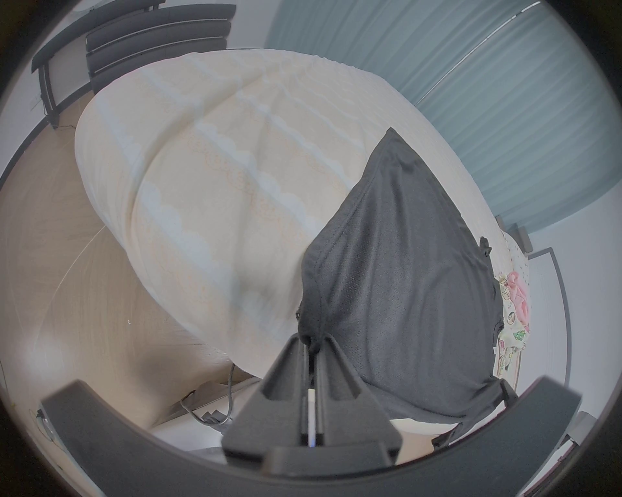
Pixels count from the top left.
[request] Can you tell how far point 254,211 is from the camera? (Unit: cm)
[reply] Roughly 12 cm from the viewpoint.
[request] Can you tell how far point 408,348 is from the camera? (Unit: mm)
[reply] I'd say 146 mm.
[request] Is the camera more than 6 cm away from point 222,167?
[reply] yes
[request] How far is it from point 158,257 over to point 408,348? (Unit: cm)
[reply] roughly 24 cm
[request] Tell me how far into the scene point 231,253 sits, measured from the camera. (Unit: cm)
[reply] The camera is 10 cm from point 231,253.
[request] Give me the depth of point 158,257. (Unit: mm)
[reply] Point 158,257 sits about 89 mm away.
